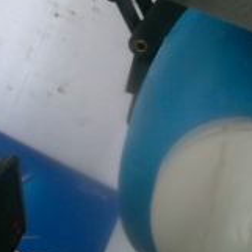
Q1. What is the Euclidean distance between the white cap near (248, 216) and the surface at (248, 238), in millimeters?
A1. About 3 millimetres

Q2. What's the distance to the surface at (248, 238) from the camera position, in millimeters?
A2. About 40 millimetres

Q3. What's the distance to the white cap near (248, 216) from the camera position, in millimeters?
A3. About 40 millimetres

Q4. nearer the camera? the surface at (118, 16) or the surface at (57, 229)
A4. The surface at (57, 229)

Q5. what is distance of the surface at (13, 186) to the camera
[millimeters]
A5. About 110 millimetres

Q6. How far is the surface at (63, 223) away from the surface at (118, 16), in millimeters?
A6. About 206 millimetres

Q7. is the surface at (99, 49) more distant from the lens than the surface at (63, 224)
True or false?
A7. True

